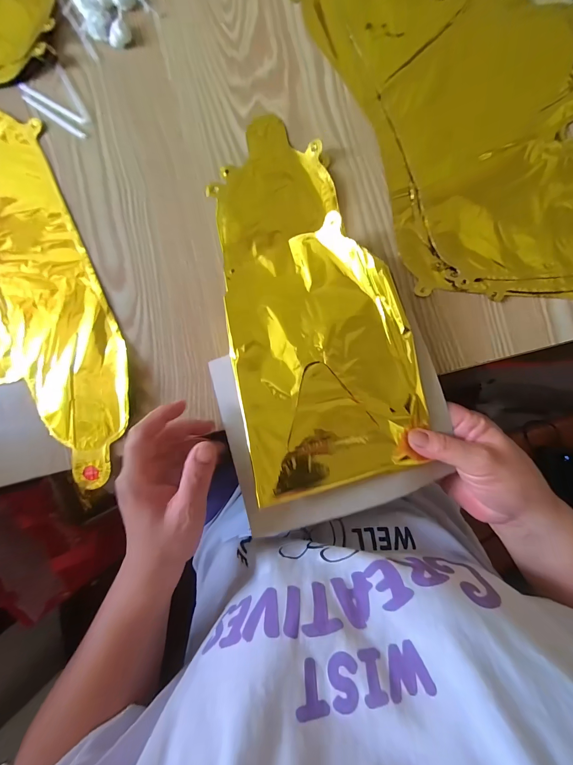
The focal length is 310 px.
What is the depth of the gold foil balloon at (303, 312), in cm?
28.1
